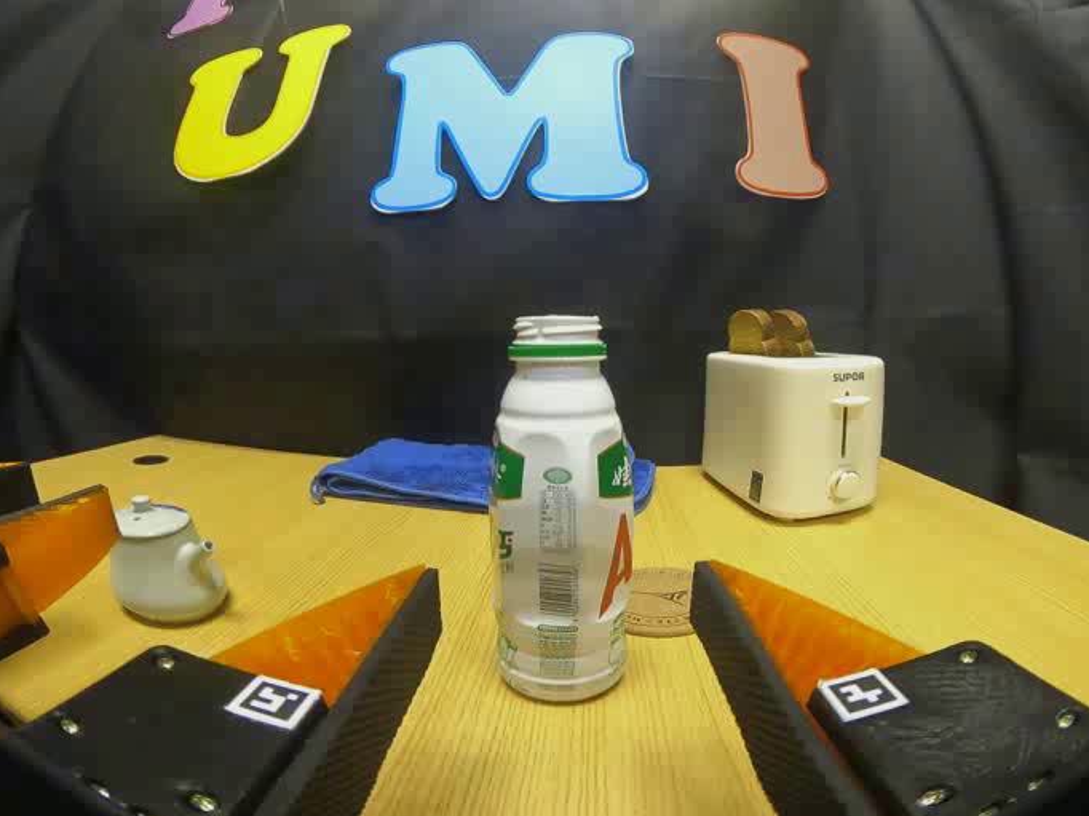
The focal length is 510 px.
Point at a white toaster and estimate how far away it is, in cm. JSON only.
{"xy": [795, 431], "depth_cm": 38.9}
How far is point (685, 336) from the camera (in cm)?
60.8
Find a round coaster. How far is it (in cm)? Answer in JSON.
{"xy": [661, 599], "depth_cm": 28.2}
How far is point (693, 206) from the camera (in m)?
0.590
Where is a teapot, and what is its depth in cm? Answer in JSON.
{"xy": [165, 561], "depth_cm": 18.7}
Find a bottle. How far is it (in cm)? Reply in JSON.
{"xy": [561, 518], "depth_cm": 17.2}
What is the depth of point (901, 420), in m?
0.586
